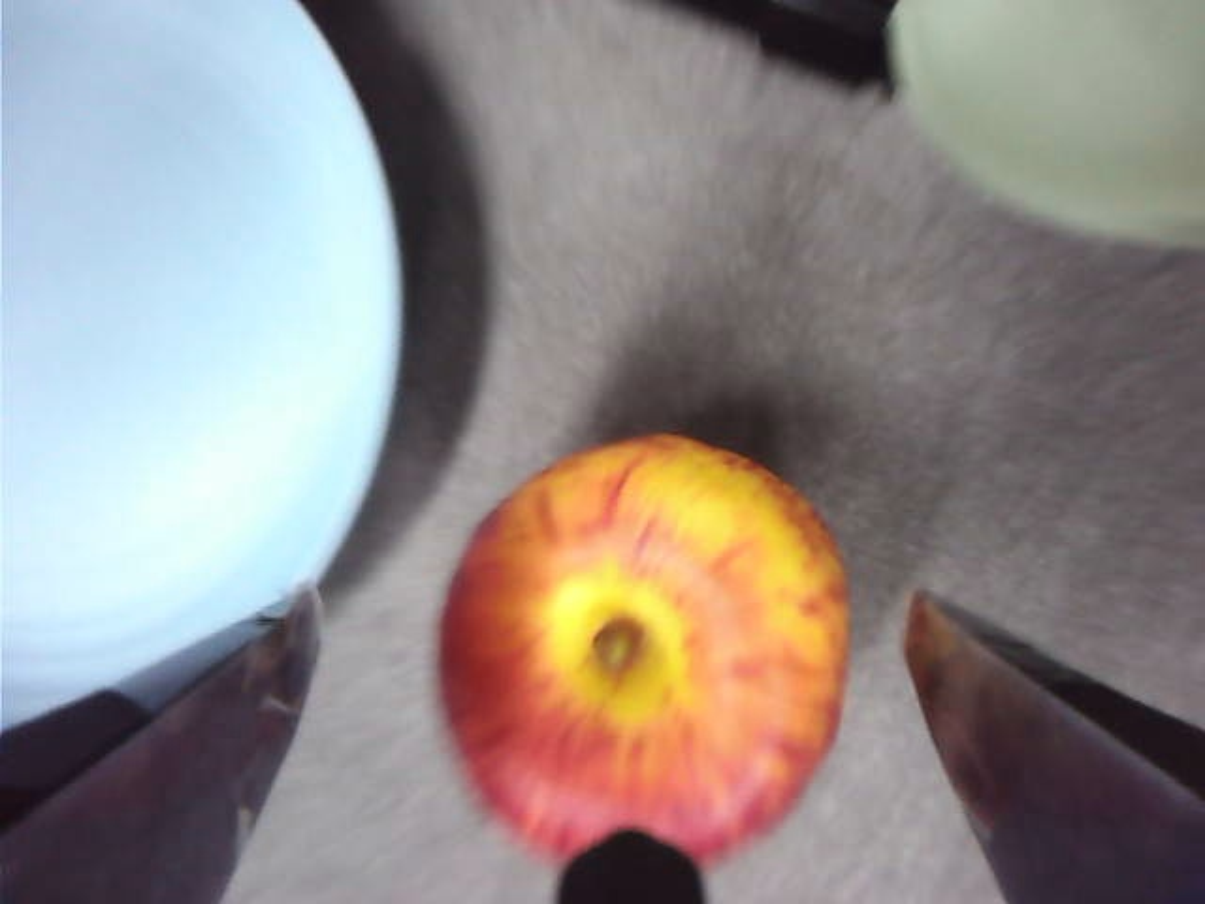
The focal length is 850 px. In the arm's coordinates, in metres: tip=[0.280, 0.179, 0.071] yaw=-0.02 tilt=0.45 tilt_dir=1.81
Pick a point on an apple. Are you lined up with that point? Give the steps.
Apple: pixel (644, 646)
Spot straight below the gripper: (616, 613)
Gap right in the image ≈ 0.005 m
Gap up in the image ≈ -0.004 m
Image right, in the arm's axes = (cos(yaw), sin(yaw)) = (cos(-0.02), sin(-0.02)) = (1.000, -0.020)
Image up, in the arm's axes = (-sin(yaw), cos(yaw)) = (0.020, 1.000)
Move = gap right × image right + gap up × image up = 0.005 × (1.000, -0.020) + (-0.004) × (0.020, 1.000) = (0.005, -0.004) m
New position = tip + move = (0.280, 0.179) + (0.005, -0.004) = (0.285, 0.175) m
Length of the move = √(0.005² + (-0.004)²) = 0.006 m
Lined up (within 0.02 m)? 0.006 < 0.02, so yes
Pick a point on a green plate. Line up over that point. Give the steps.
Green plate: pixel (1055, 104)
Spot straight below the gripper: (616, 613)
Gap right in the image ≈ 0.066 m
Gap up in the image ≈ 0.079 m
Image right, in the arm's axes = (cos(yaw), sin(yaw)) = (cos(-0.02), sin(-0.02)) = (1.000, -0.020)
Image up, in the arm's axes = (-sin(yaw), cos(yaw)) = (0.020, 1.000)
Move = gap right × image right + gap up × image up = 0.066 × (1.000, -0.020) + 0.079 × (0.020, 1.000) = (0.068, 0.078) m
New position = tip + move = (0.280, 0.179) + (0.068, 0.078) = (0.348, 0.257) m
Length of the move = √(0.068² + 0.078²) = 0.103 m
Lined up already (within 0.02 m)? 0.103 ≥ 0.02, so no
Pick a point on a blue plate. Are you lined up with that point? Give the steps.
Blue plate: pixel (160, 339)
Spot straight below the gripper: (616, 613)
Gap right in the image ≈ -0.113 m
Gap up in the image ≈ 0.055 m
Image right, in the arm's axes = (cos(yaw), sin(yaw)) = (cos(-0.02), sin(-0.02)) = (1.000, -0.020)
Image up, in the arm's axes = (-sin(yaw), cos(yaw)) = (0.020, 1.000)
Move = gap right × image right + gap up × image up = -0.113 × (1.000, -0.020) + 0.055 × (0.020, 1.000) = (-0.112, 0.057) m
New position = tip + move = (0.280, 0.179) + (-0.112, 0.057) = (0.168, 0.236) m
Length of the move = √((-0.112)² + 0.057²) = 0.126 m
Lined up (within 0.02 m)? 0.126 ≥ 0.02, so no
